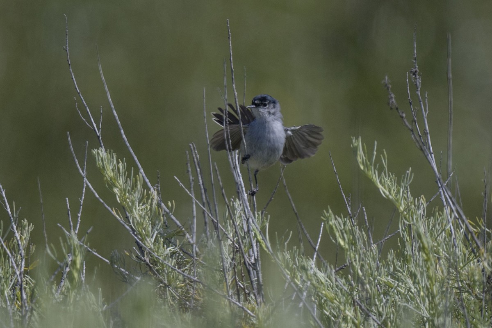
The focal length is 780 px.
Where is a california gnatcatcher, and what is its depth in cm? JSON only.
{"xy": [264, 135], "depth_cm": 70.0}
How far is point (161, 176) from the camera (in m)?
0.89
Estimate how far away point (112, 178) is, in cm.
45.0
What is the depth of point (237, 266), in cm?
47.6
